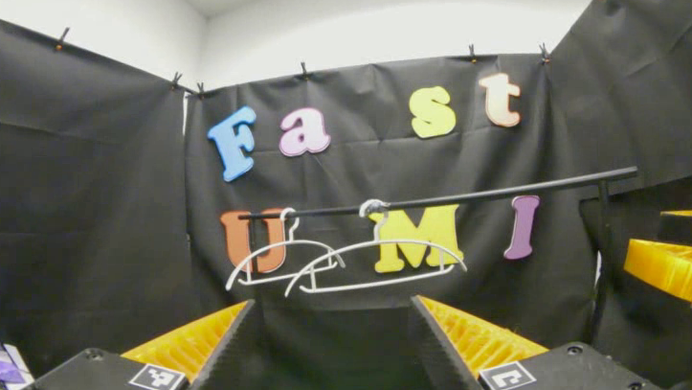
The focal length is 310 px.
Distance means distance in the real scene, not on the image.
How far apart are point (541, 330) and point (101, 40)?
2.69m

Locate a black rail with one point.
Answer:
(487, 195)

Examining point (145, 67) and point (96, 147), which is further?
point (145, 67)

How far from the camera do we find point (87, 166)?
31.15 inches

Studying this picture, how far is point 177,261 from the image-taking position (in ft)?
3.67

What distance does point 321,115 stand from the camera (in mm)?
1218

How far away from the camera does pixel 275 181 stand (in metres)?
1.22

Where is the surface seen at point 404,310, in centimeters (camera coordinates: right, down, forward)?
(21.5, 49.4, 107.0)

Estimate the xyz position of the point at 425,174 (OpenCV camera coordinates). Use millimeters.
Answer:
(291, -81, 1110)

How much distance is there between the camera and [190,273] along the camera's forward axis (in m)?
1.17

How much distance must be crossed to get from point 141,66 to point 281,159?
1233 millimetres

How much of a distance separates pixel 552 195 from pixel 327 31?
1552 mm

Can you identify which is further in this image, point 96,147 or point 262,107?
point 262,107

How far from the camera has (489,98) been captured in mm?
1060

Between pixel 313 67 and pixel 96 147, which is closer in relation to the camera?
pixel 96 147

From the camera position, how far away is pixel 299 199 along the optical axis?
119.5cm

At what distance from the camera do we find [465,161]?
42.40 inches

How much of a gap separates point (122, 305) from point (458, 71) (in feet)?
5.41
